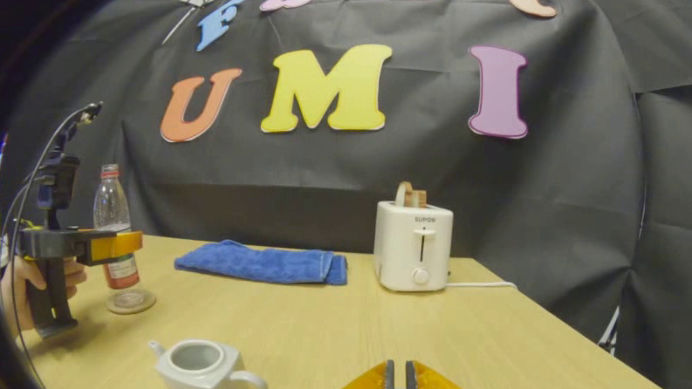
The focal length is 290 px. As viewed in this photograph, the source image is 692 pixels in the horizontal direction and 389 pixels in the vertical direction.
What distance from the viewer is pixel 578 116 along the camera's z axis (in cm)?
50.3

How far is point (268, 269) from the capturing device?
514mm

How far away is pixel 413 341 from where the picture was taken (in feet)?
0.924

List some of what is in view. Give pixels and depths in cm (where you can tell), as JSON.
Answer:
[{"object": "blue cloth", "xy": [262, 263], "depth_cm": 53.6}, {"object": "bottle", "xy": [111, 215]}, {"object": "white teapot", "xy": [204, 366]}, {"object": "wooden table", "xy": [522, 354], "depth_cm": 22.7}, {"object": "white toaster", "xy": [414, 247], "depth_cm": 45.1}]

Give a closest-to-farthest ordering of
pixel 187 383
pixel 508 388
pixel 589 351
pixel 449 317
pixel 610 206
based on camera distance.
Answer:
1. pixel 187 383
2. pixel 508 388
3. pixel 589 351
4. pixel 449 317
5. pixel 610 206

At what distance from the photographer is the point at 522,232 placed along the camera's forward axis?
60.4 cm

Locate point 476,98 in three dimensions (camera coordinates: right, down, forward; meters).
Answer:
(0.286, -0.273, 0.597)

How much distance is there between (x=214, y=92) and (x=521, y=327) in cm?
98.2

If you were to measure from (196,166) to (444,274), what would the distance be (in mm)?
729

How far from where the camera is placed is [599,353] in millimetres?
189

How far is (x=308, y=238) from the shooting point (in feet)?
2.395

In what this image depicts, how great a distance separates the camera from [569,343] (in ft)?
0.758

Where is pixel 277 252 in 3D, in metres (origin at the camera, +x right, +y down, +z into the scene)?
(-0.149, 0.134, 0.600)

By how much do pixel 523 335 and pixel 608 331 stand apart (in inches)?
21.17

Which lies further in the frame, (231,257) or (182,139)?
(182,139)

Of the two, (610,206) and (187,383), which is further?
(610,206)

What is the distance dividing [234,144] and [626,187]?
997mm

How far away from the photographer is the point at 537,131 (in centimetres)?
55.9
